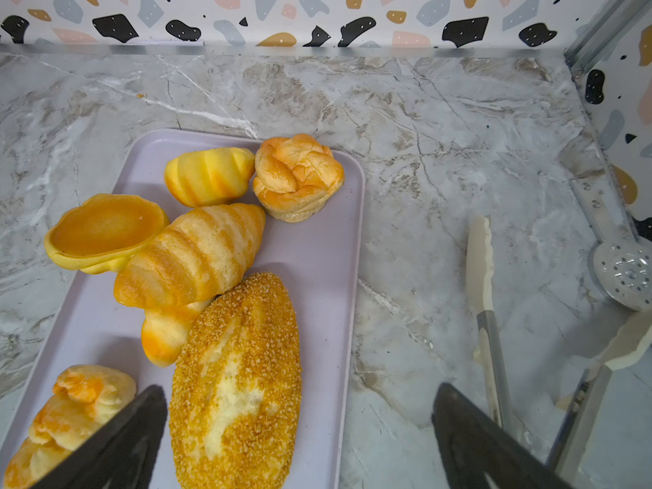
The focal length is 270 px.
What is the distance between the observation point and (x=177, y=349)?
21.9 centimetres

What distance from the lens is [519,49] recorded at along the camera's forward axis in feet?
1.39

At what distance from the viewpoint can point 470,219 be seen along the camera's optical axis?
1.003 ft

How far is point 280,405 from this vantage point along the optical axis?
0.19 m

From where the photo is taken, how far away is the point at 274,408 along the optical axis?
19.1 cm

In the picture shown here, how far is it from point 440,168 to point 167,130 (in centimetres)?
31.7

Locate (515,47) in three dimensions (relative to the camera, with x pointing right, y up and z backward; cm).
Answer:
(27.0, 26.7, -42.2)

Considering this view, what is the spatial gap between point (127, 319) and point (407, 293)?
0.882ft

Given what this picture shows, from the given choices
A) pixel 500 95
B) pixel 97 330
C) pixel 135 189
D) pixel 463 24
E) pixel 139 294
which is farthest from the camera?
pixel 463 24

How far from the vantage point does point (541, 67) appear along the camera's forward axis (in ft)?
1.27

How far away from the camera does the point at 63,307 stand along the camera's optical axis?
0.23 meters

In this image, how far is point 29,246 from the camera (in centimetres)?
26.0

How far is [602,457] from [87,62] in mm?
689

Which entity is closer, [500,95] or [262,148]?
[262,148]

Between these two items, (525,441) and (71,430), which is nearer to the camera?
(71,430)

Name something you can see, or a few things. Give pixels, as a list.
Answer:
- perforated metal disc (630, 273)

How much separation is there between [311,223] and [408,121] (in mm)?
176

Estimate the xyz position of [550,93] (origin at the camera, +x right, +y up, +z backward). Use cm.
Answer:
(27.8, 17.7, -37.1)
